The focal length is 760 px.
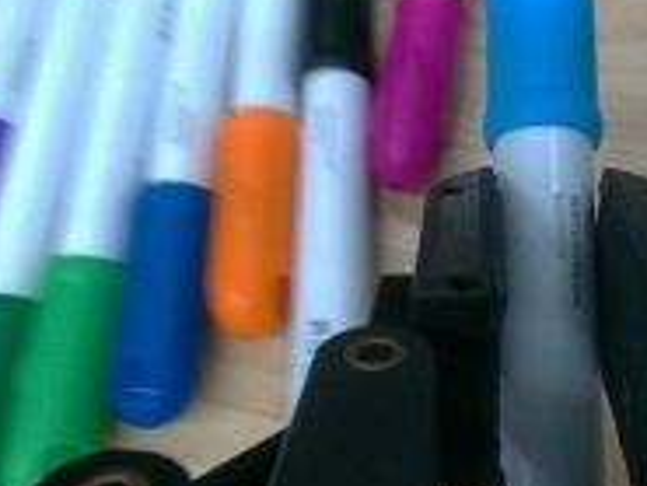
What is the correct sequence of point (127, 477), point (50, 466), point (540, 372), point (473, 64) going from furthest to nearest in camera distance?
point (473, 64), point (50, 466), point (540, 372), point (127, 477)

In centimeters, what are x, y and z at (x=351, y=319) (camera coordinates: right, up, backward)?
(0.6, -1.4, -14.6)

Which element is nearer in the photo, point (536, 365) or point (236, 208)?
point (536, 365)

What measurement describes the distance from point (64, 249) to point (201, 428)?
4.5 cm

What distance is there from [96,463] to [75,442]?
0.09 meters

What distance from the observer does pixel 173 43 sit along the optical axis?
18.0 cm

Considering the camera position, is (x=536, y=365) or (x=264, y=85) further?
(x=264, y=85)

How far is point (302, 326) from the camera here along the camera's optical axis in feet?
0.48

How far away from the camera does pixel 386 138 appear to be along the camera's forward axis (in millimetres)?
157

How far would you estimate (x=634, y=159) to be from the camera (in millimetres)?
156

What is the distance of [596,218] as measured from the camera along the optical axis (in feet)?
0.33

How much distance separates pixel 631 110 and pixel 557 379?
0.308 feet

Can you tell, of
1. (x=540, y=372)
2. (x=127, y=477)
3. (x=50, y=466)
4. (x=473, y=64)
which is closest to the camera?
(x=127, y=477)

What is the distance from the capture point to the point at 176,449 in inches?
6.28

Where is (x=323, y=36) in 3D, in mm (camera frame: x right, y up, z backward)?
(0, 46, -168)

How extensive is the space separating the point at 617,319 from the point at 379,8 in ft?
0.40

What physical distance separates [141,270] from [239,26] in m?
0.06

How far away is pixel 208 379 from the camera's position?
0.16 meters

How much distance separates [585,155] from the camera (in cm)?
10.4

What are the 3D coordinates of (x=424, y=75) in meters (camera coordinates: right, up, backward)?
(0.022, 0.036, -0.160)

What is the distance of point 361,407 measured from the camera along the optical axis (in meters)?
0.07

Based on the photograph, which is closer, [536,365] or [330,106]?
[536,365]

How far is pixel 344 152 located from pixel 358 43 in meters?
0.03
